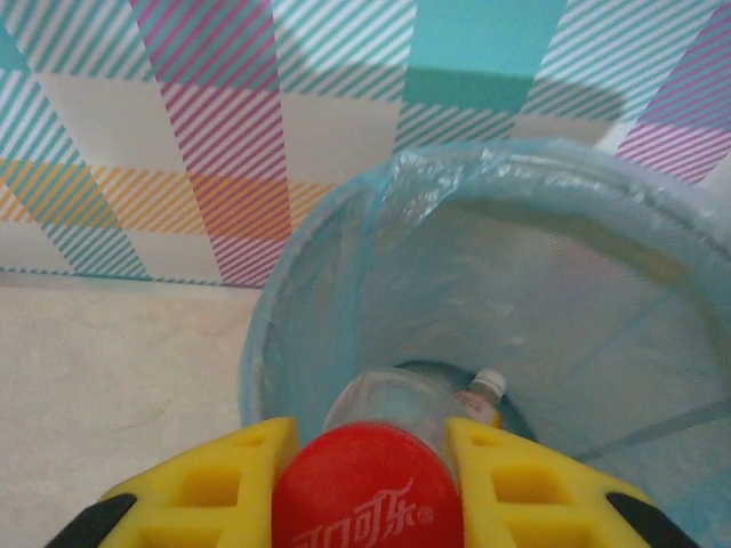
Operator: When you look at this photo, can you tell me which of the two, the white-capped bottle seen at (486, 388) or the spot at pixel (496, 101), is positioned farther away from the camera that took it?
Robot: The white-capped bottle seen at (486, 388).
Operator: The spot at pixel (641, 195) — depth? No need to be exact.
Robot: 25 cm.
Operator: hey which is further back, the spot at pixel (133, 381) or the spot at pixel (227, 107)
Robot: The spot at pixel (133, 381).
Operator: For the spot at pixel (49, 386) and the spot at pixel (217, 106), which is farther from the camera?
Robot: The spot at pixel (49, 386).
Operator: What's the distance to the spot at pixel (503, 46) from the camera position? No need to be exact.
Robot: 29 cm.
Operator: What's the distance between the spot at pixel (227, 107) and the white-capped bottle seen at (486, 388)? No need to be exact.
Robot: 34 cm.
